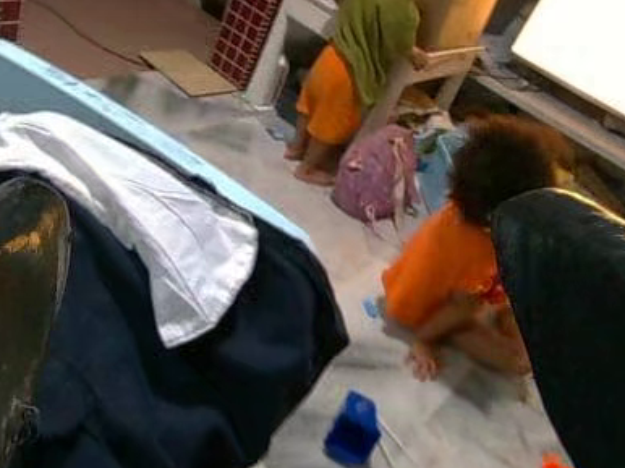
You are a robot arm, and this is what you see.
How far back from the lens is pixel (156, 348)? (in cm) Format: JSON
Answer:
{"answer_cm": 40.7}
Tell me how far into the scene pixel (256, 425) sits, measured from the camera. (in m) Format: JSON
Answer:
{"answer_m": 0.448}
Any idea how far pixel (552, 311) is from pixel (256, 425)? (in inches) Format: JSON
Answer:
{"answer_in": 15.1}
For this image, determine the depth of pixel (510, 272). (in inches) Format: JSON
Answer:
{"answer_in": 4.0}
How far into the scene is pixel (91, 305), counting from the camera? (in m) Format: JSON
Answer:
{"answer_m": 0.378}
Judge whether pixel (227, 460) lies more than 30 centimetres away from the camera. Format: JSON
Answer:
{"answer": true}
